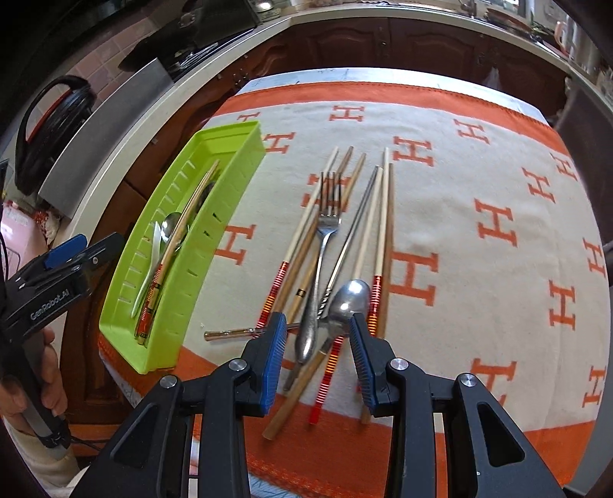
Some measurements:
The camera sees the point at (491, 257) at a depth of 6.6 inches.
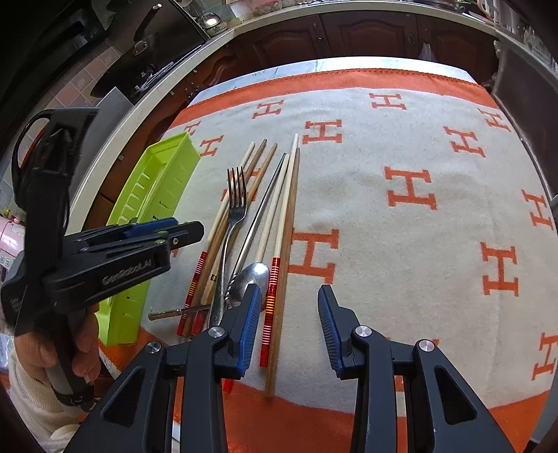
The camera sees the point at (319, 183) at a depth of 7.9 inches.
